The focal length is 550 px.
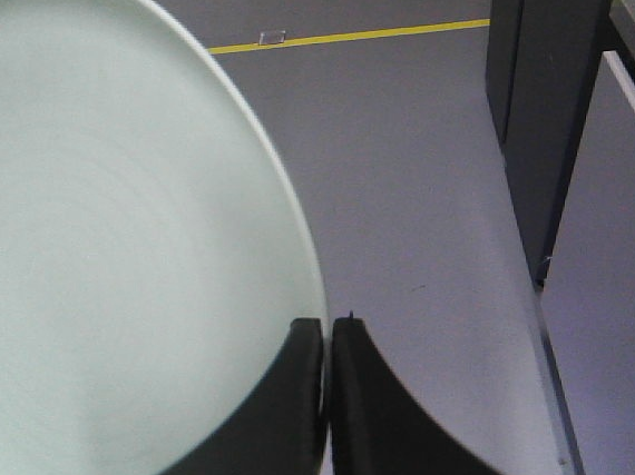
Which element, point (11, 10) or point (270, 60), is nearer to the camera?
point (11, 10)

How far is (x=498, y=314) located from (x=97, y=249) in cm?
132.0

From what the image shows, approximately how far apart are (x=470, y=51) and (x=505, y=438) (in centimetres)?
149.2

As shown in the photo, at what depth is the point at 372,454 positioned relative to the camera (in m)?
0.069

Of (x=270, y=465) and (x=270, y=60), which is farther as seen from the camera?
(x=270, y=60)

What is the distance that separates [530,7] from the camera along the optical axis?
121.8 centimetres

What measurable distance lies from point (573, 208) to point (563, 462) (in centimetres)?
53.6

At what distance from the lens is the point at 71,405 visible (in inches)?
6.69

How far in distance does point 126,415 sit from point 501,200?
155.6cm

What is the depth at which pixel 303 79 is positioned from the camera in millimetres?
2173

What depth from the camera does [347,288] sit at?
58.42 inches

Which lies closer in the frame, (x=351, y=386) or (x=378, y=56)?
(x=351, y=386)

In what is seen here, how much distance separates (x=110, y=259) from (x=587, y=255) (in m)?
0.893

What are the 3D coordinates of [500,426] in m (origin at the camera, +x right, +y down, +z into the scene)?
(0.393, 0.406, 1.190)

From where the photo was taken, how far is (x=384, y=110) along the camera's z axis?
195.6 centimetres

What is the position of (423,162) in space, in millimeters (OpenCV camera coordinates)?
(341, -240, 1749)

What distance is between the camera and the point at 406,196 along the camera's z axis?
1669mm

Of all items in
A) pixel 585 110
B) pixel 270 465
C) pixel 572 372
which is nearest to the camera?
pixel 270 465

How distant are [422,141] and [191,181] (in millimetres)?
1739

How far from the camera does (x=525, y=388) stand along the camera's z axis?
4.046 feet

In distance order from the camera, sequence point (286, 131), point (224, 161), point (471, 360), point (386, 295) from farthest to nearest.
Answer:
point (286, 131) > point (386, 295) > point (471, 360) > point (224, 161)

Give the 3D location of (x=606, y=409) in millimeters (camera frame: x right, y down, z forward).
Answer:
(454, 272, 870)

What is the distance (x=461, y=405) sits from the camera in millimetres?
1232
